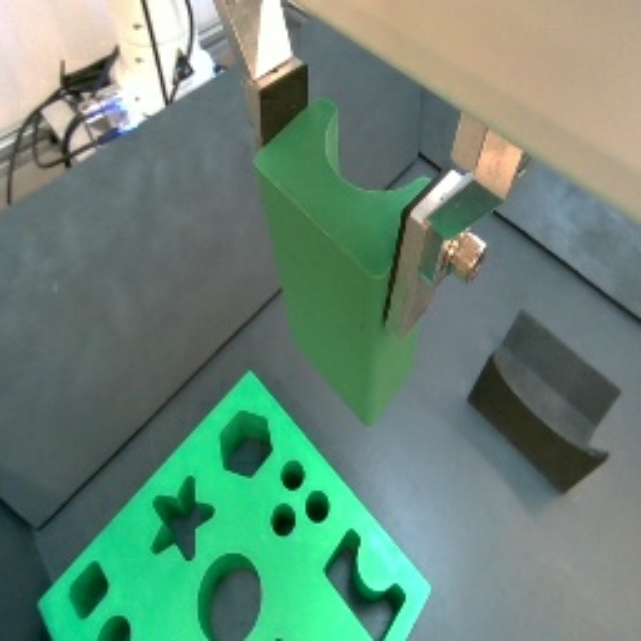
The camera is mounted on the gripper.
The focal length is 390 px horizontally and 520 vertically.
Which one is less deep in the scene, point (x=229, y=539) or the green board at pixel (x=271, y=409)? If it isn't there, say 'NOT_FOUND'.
point (x=229, y=539)
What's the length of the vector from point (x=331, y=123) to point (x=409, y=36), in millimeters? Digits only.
76
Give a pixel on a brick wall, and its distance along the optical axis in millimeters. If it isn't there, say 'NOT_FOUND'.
NOT_FOUND
